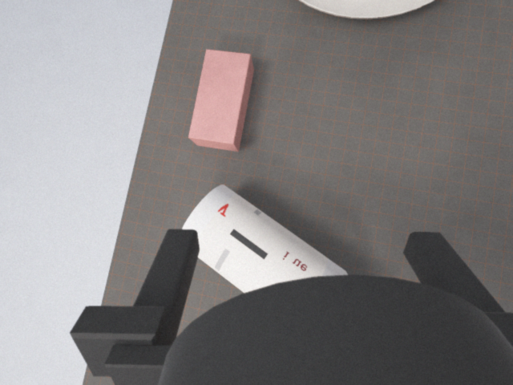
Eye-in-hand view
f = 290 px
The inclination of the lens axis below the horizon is 81°.
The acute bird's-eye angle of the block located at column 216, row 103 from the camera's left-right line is 80°.
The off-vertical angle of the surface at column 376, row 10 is 69°.
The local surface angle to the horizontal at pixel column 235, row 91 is 0°.
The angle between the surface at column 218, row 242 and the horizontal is 11°.
